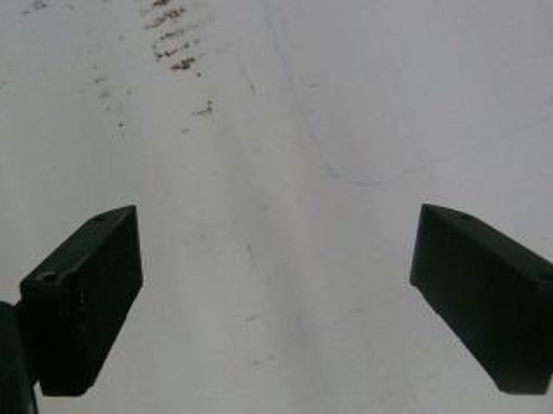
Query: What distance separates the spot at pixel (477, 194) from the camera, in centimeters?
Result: 25.4 cm.
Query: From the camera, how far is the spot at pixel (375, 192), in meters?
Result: 0.247 m.
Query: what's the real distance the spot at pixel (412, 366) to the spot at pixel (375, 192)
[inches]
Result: 4.4 in.
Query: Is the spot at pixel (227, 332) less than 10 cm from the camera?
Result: No.
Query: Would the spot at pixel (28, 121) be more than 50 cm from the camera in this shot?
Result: No.
